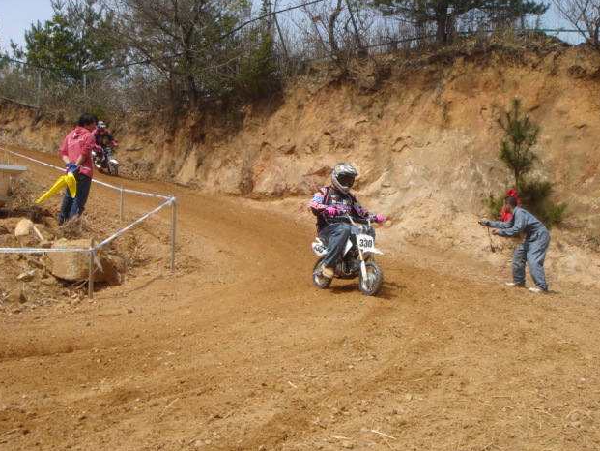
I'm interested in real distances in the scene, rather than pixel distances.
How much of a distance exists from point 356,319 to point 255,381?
2213mm

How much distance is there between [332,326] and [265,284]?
8.36 ft

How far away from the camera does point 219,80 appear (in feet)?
63.2

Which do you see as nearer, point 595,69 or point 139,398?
point 139,398

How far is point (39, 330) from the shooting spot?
5994mm

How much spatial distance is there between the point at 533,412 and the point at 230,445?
2320 mm

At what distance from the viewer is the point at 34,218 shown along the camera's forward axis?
9.36 meters

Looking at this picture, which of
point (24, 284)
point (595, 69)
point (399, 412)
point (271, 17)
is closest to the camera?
point (399, 412)

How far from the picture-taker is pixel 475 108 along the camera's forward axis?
14.5 metres

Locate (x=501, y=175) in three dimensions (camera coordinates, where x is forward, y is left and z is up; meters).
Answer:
(13.43, -4.76, 1.17)

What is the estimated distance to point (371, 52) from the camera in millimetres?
16942

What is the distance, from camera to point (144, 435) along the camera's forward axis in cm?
378

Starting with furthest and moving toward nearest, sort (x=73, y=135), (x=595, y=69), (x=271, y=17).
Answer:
(x=271, y=17) > (x=595, y=69) > (x=73, y=135)

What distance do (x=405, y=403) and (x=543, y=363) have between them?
1.85 m

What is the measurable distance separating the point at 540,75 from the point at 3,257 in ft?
40.8

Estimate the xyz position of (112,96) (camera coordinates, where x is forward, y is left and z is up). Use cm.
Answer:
(2409, 794, 547)

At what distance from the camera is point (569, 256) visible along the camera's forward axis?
1158 cm

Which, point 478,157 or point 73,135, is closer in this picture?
point 73,135

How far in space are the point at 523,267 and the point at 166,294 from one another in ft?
19.7

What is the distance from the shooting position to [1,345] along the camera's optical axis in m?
5.39

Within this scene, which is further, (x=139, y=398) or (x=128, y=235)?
(x=128, y=235)

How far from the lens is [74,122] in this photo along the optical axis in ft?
79.3

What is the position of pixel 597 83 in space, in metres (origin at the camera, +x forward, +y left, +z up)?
(13.34, -6.96, 3.31)
